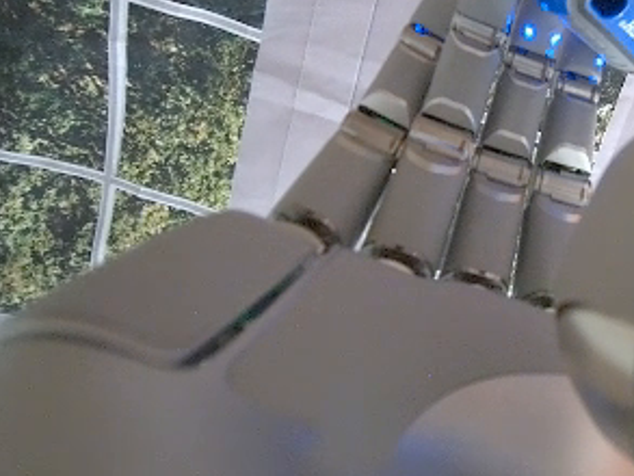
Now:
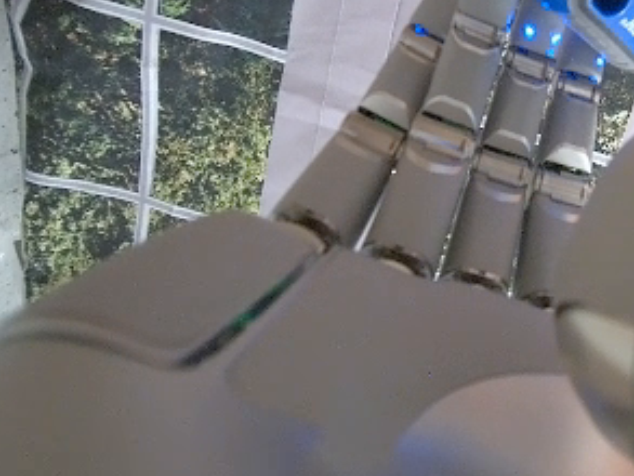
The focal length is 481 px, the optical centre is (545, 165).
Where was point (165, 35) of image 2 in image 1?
[134, 9]
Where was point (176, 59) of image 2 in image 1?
[145, 34]
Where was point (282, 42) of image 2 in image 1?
[257, 20]
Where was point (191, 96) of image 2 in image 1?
[161, 73]
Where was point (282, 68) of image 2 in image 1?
[256, 47]
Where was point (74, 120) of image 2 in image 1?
[36, 93]
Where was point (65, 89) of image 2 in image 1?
[27, 61]
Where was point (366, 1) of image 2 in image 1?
out of view
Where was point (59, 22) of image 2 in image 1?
out of view
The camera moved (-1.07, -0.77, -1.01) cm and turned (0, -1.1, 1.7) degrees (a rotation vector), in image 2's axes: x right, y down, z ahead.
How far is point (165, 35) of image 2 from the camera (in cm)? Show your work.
In image 1: (134, 9)
Lens distortion: small, but non-square pixels can throw off triangulation
Depth ≈ 49.9 cm
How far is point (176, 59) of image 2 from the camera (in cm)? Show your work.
In image 1: (145, 34)
Lens distortion: small, but non-square pixels can throw off triangulation
Depth ≈ 50.9 cm
